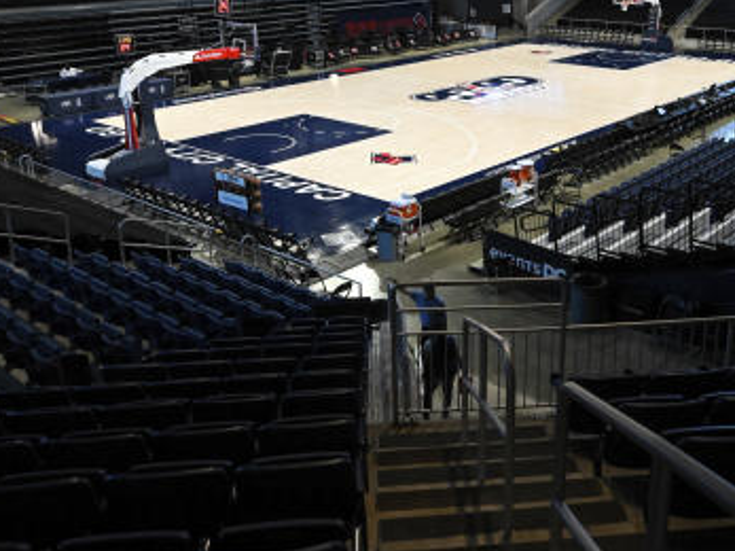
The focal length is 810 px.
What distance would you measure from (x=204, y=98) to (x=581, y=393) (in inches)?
1162

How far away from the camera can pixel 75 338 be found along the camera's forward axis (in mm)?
9093

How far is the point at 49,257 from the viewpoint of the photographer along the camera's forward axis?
12.2 m

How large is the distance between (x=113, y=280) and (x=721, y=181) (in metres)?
9.58

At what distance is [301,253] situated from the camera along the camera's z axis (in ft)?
50.8

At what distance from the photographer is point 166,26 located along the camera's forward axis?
112ft

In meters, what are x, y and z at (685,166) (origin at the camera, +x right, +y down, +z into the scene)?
(6.64, -2.30, 16.14)

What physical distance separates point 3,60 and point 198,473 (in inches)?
1193

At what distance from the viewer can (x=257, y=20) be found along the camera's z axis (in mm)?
35905

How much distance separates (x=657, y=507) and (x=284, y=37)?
37.4 meters

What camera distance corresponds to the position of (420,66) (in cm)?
3518

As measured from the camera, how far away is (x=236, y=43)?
33888mm

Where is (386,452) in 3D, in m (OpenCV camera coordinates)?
(0.20, 1.40, 6.94)

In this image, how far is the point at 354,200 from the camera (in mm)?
18640

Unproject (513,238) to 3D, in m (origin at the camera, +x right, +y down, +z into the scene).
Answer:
(2.50, -0.68, 13.51)

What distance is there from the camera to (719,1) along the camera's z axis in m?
40.6
